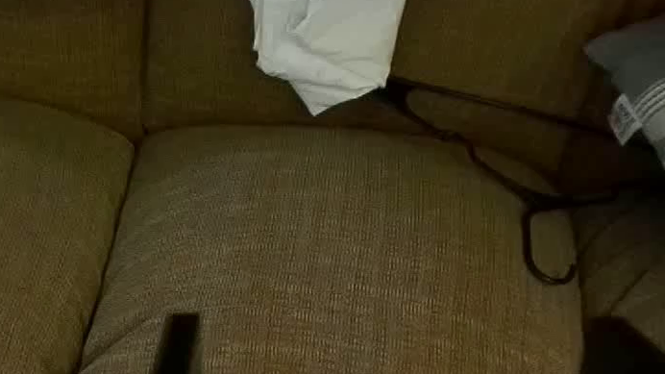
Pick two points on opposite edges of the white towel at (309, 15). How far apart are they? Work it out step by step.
Actual size ≈ 15.6 cm
Endpoints: (254, 15), (401, 15)
Size in pixels = 401 − 254 = 147 px
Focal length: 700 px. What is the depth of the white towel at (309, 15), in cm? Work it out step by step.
Distance from the camera = focal length × actual size ÷ size in pixels = 700 × 15.6 ÷ 147 = 74.3 cm
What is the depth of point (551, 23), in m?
0.764
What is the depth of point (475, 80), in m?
0.807
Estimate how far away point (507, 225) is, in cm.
76.7
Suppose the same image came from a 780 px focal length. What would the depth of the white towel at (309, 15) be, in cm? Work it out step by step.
Distance from the camera = focal length × actual size ÷ size in pixels = 780 × 15.6 ÷ 147 = 82.8 cm
